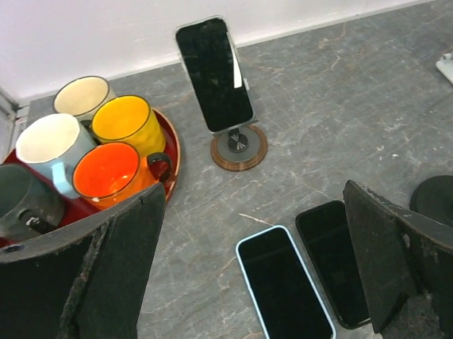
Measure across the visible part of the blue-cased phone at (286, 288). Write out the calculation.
Physical span ≈ 7.4 cm
Endpoints: (253, 302), (311, 279)
Span in the image = √((311 − 253)² + (302 − 279)²) = 62 px
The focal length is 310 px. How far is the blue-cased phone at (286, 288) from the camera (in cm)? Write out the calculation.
Depth = focal length × physical span / span in the image = 310 × 7.4 / 62 = 37.0 cm
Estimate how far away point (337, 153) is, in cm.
49.2
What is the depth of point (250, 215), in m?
0.444
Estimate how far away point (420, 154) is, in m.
0.479
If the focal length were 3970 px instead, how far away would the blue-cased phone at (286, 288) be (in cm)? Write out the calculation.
Depth = focal length × physical span / span in the image = 3970 × 7.4 / 62 = 473.8 cm
